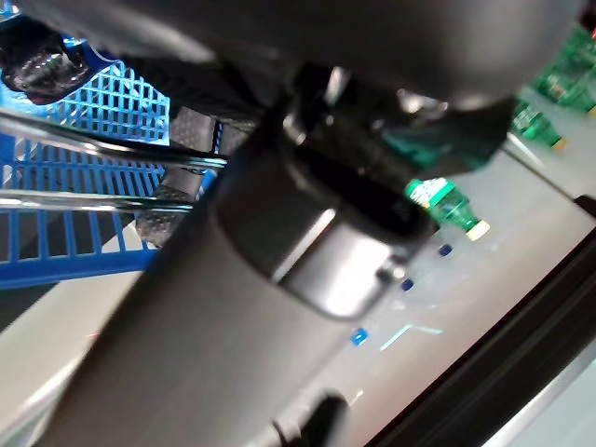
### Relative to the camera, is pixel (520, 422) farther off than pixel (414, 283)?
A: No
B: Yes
A

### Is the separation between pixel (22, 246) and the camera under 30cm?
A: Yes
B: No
B

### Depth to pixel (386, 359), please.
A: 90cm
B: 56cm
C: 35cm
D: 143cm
B

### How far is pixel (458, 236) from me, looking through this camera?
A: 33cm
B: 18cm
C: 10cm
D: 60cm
D

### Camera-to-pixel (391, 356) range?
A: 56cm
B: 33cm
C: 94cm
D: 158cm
A

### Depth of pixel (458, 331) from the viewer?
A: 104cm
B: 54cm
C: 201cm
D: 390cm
B

